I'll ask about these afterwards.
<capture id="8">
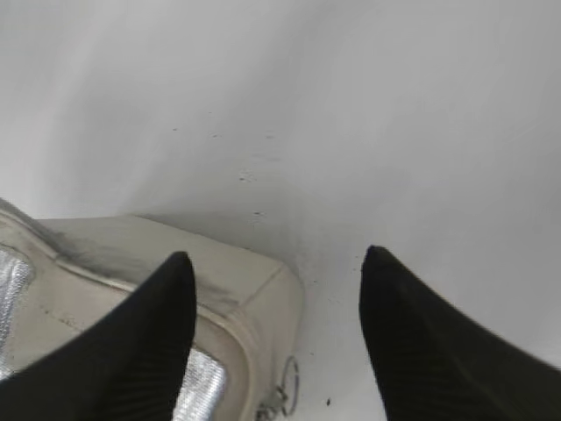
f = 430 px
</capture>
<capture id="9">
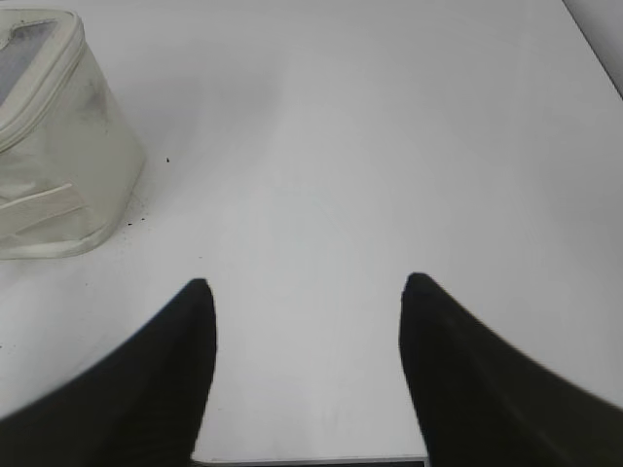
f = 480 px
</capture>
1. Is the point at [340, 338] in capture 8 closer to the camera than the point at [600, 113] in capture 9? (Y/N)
Y.
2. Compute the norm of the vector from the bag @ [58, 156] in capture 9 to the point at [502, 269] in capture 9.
32.0 cm.
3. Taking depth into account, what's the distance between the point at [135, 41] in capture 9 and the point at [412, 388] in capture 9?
55.1 cm.
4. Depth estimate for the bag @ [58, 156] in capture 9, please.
31.6 cm.
